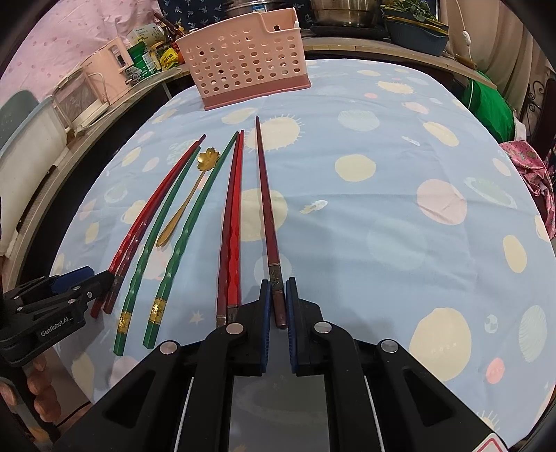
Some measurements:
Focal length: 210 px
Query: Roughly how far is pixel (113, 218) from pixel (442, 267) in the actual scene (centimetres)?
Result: Roughly 33.2 centimetres in a straight line.
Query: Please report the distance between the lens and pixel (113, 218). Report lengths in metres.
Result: 0.210 metres or so.
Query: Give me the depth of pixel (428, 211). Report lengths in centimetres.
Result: Around 13.2 centimetres.
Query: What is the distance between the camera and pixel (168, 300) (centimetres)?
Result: 13.8 centimetres or so.
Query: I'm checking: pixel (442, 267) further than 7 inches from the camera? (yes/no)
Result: no
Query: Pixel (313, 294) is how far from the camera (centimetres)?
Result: 12.3 centimetres or so.
